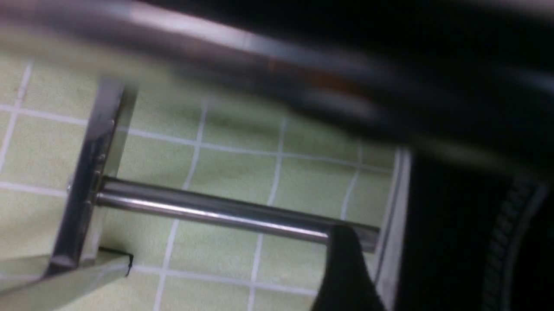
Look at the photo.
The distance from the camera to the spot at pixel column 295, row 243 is 22.6 cm.
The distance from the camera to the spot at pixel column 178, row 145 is 22.3 cm.
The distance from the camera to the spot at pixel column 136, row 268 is 20.6 cm.
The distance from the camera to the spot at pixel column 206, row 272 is 21.3 cm.
